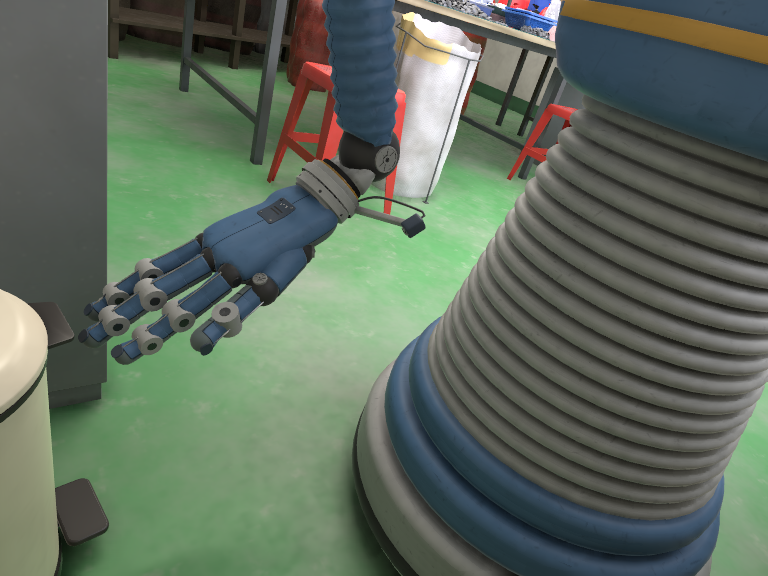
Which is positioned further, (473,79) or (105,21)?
(473,79)

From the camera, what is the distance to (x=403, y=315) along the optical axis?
4.608 ft

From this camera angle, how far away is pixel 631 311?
0.558 meters

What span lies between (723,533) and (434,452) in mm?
721

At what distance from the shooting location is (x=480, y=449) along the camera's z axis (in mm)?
668

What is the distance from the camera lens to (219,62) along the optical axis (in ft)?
12.361

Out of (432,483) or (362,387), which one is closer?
(432,483)

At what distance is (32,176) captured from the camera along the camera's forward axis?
653 mm

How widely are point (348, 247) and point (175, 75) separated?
2.123 m

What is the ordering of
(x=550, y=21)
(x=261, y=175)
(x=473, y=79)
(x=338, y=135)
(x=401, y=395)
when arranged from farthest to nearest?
(x=473, y=79), (x=550, y=21), (x=261, y=175), (x=338, y=135), (x=401, y=395)

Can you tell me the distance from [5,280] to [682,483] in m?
0.916

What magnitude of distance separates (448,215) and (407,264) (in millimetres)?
606

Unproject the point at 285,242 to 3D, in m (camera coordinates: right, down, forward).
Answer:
(-0.116, -0.054, 0.607)

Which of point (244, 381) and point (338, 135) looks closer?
point (244, 381)

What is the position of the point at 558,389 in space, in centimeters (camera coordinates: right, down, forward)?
(20.8, 12.1, 61.3)

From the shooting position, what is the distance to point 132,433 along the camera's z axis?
85.5 cm

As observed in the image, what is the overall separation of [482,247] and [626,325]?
1441 millimetres

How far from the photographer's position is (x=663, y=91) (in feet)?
1.618

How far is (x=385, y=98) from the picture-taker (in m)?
0.614

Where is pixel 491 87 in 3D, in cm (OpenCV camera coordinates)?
(127.9, -238.6, 610.9)

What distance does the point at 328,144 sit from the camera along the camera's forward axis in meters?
1.678

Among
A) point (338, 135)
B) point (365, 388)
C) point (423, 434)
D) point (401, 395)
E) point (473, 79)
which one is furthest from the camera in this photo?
point (473, 79)

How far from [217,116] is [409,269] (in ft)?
4.974
